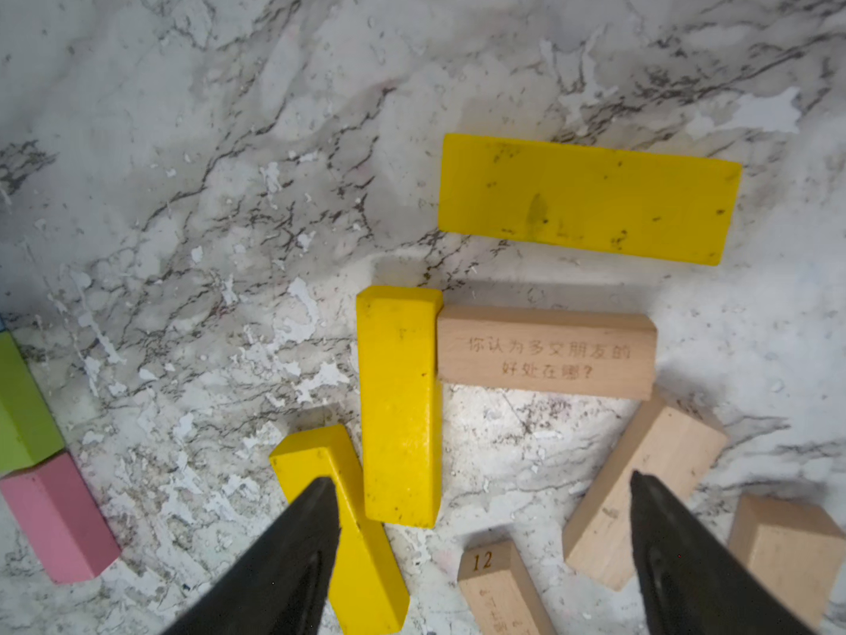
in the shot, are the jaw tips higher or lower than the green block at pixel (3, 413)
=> The jaw tips are lower in the shot.
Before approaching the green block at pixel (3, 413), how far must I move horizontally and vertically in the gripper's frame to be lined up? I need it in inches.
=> You'd move 9 in to the left and 2 in down.
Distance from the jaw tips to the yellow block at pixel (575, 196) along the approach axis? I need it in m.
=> About 0.06 m, forward only.
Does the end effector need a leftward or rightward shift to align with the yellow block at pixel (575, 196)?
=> From what I can see, right.
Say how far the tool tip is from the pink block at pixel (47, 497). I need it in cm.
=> My estimate: 23 cm.
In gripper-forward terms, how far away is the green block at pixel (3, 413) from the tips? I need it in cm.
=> I'd say 7 cm.
